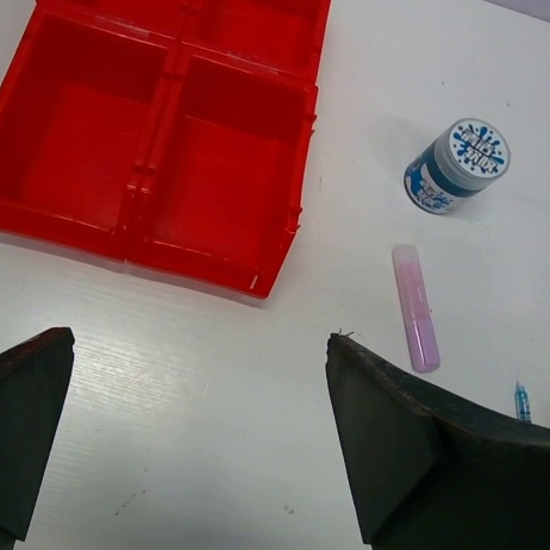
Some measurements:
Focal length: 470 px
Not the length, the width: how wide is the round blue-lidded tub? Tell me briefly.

60 mm, roughly.

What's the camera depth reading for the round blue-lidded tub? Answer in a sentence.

It's about 406 mm away.

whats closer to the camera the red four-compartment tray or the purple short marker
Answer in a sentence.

That would be the red four-compartment tray.

